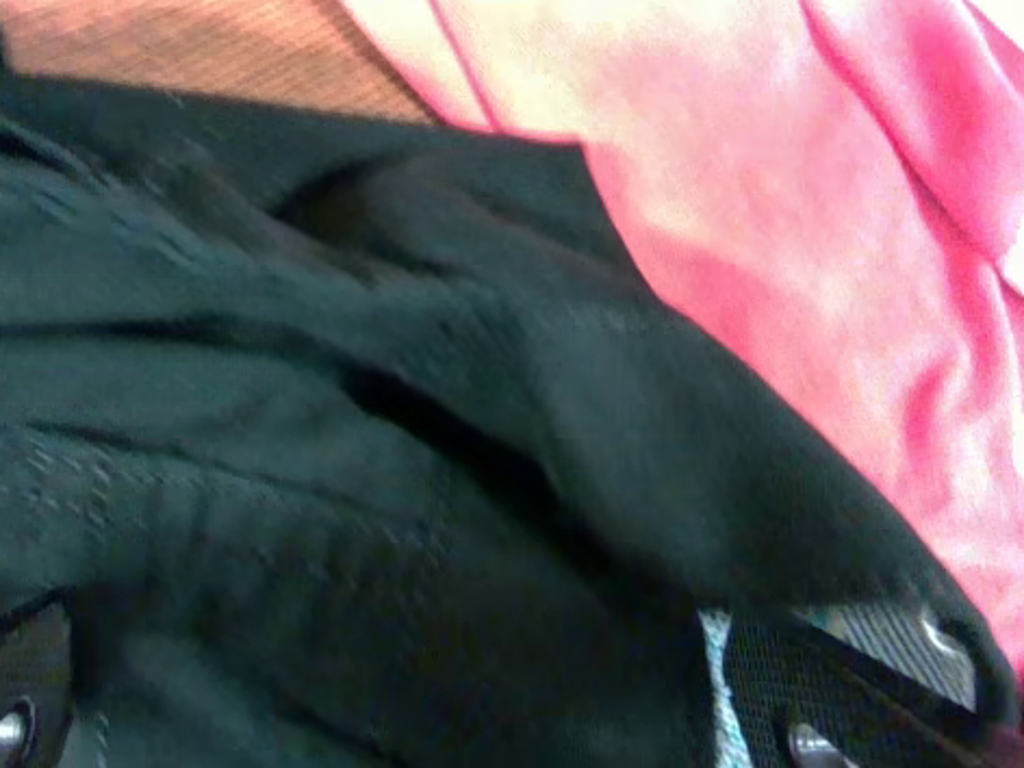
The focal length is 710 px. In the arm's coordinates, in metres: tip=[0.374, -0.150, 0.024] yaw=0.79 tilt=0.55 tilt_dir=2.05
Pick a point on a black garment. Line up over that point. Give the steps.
Black garment: pixel (237, 367)
Going straight down, the gripper lands at: (397, 607)
Offset right in the picture ~ -0.026 m
Offset up in the picture ~ 0.038 m
Picture right, in the arm's axes = (cos(yaw), sin(yaw)) = (cos(0.79), sin(0.79)) = (0.704, 0.710)
Picture up, in the arm's axes = (-sin(yaw), cos(yaw)) = (-0.710, 0.704)
Move = offset right * picture right + offset up * picture up = -0.026 * (0.704, 0.710) + 0.038 * (-0.710, 0.704) = (-0.045, 0.008) m
Target = tip + move = (0.374, -0.150) + (-0.045, 0.008) = (0.329, -0.142) m
Distance to move = sqrt((-0.045)**2 + 0.008**2) = 0.046 m
Lined up to begin with (within 0.02 m)? 0.046 >= 0.02, so no
